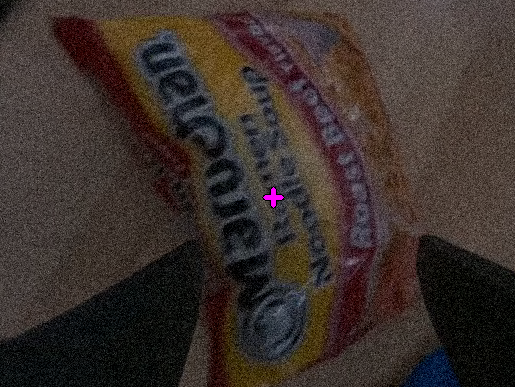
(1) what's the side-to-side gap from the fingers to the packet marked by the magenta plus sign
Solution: 0.009 m left
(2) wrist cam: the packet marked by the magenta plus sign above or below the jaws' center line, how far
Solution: 0.018 m up
